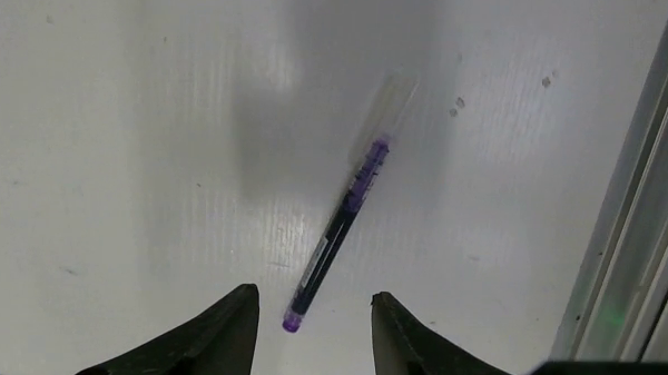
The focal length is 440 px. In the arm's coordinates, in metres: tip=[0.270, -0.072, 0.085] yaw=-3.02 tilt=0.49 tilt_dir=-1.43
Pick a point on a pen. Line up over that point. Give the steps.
Pen: at (401, 90)
Spot straight below the gripper: (321, 224)
Offset right in the image ≈ 0.036 m
Offset up in the image ≈ 0.064 m
Image right, in the arm's axes = (cos(yaw), sin(yaw)) = (cos(-3.02), sin(-3.02)) = (-0.993, -0.121)
Image up, in the arm's axes = (-sin(yaw), cos(yaw)) = (0.121, -0.993)
Move = offset right · image right + offset up · image up = 0.036 · (-0.993, -0.121) + 0.064 · (0.121, -0.993) = (-0.028, -0.068) m
Goal = tip + move = (0.270, -0.072) + (-0.028, -0.068) = (0.242, -0.140) m
Length of the move = √((-0.028)² + (-0.068)²) = 0.074 m
Lined up before the move (within 0.02 m)? 0.074 ≥ 0.02, so no
